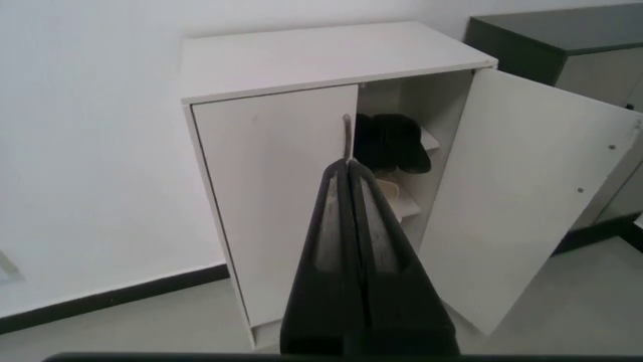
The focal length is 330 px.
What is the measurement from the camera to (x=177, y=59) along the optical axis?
2.195 ft

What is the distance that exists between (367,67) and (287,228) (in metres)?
0.33

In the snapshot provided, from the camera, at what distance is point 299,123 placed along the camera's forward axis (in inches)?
20.24

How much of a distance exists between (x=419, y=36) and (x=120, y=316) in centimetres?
115.5

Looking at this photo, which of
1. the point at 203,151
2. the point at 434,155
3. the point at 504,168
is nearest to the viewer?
the point at 203,151

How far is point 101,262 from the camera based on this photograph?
947 millimetres

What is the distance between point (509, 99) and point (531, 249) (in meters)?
0.30

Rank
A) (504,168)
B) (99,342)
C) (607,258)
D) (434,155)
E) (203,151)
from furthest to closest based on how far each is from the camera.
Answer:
(607,258), (99,342), (434,155), (504,168), (203,151)

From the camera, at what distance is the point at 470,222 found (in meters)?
0.74

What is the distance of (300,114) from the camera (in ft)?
1.66

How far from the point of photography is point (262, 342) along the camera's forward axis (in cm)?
98.5

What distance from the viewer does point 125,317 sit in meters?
1.03

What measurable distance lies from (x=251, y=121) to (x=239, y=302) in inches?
17.97

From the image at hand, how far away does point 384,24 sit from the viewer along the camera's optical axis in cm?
73.0

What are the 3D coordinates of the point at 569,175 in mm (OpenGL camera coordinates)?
(414, 15, -545)

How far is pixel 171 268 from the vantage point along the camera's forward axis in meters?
1.04

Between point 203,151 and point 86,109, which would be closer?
point 203,151

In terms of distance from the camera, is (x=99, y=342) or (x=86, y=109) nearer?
(x=86, y=109)

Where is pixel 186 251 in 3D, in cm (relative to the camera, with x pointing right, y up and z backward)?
(-41.3, -20.7, -102.1)

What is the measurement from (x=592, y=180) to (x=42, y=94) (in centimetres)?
99.7

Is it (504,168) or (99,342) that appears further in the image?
(99,342)

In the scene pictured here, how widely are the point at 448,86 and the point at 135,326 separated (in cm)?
110.7

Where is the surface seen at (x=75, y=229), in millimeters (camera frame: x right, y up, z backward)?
(-632, -117, -851)
